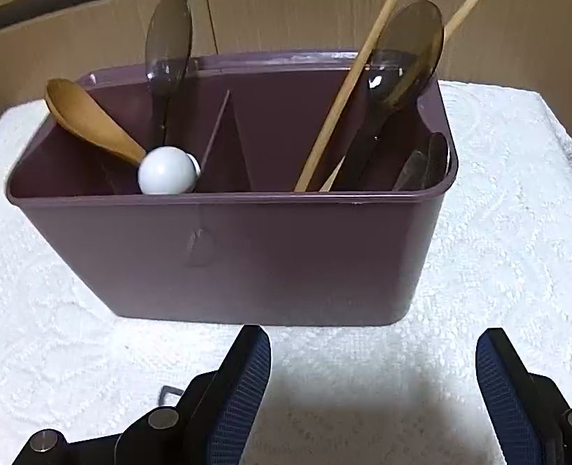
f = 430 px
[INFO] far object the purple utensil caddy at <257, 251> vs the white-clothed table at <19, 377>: The white-clothed table.
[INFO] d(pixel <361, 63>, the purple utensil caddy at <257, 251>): 8.9 centimeters.
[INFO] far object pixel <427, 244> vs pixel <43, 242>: Pixel <43, 242>.
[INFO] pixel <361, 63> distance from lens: 17.0 centimeters.
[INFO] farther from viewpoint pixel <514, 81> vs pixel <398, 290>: Pixel <514, 81>.
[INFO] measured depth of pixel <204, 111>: 20.0 centimeters.
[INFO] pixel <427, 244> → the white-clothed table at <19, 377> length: 24.8 centimeters.
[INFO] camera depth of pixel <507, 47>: 30.7 centimeters.
